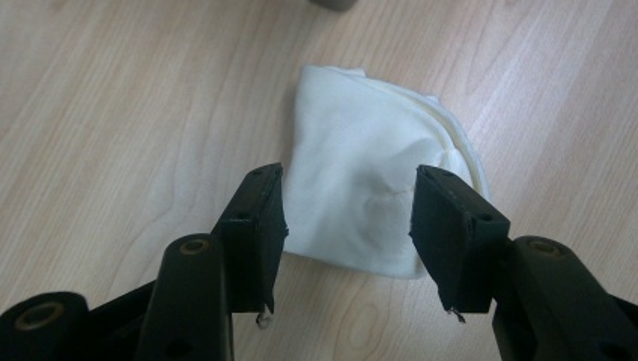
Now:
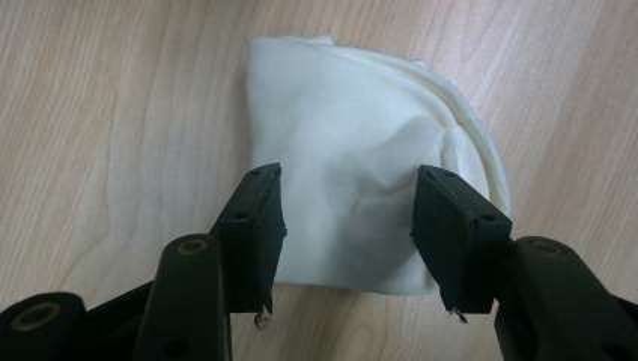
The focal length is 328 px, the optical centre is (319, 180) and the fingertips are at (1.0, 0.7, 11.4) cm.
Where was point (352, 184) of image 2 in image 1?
[366, 183]
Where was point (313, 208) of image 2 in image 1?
[334, 200]
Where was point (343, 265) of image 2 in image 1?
[358, 248]
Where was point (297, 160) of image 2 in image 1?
[326, 161]
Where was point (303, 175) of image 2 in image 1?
[328, 173]
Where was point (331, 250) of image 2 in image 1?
[345, 237]
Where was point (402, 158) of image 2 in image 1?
[407, 168]
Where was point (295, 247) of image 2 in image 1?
[315, 232]
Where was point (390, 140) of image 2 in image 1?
[399, 154]
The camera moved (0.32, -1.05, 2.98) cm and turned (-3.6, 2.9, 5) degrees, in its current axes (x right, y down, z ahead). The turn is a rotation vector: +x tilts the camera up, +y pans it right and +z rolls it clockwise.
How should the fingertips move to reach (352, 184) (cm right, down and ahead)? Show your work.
Same point in image 1: (366, 183)
Lens distortion: small
With the camera's turn undone = (366, 183) rotated by (3.6, -2.9, -5) degrees = (348, 159)
Parallax in y = 159 - 184 = -25 px
Pixels from centre = 159 - 180 = -21 px
Depth = (focal length * move down - pixels from centre * move ahead) / parallax = (328 * (-1.05) - (-21) * 2.98) / (-25) = (-344.4 - (-62.58)) / (-25) = -281.82 / (-25) = 11.3 cm
Right of the camera = (x - centre x) * depth / focal length = (352 - 319) * 11.3 / 328 = 1.1 cm
Down from the camera = (y - centre y) * depth / focal length = (184 - 180) * 11.3 / 328 = 0.1 cm
From the fingertips = (right, down, depth) - fingertips = (1.1, 0.1, 11.3) - (1.0, 0.7, 11.4) = (0.1, -0.6, -0.1) cm
Would closing now pinch that exact spot? yes
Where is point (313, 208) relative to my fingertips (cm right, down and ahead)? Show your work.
Same point in image 1: (334, 200)
Lens distortion: small
With the camera's turn undone = (334, 200) rotated by (3.6, -2.9, -5) degrees = (318, 179)
Parallax in y = 179 - 208 = -29 px
Pixels from centre = 179 - 180 = -1 px
Depth = (focal length * move down - pixels from centre * move ahead) / parallax = (328 * (-1.05) - (-1) * 2.98) / (-29) = (-344.4 - (-2.98)) / (-29) = -341.42 / (-29) = 11.8 cm
Right of the camera = (x - centre x) * depth / focal length = (313 - 319) * 11.8 / 328 = -0.2 cm
Down from the camera = (y - centre y) * depth / focal length = (208 - 180) * 11.8 / 328 = 1.0 cm
From the fingertips = (right, down, depth) - fingertips = (-0.2, 1.0, 11.8) - (1.0, 0.7, 11.4) = (-1.2, 0.3, 0.4) cm
Would closing now pinch that exact spot? yes
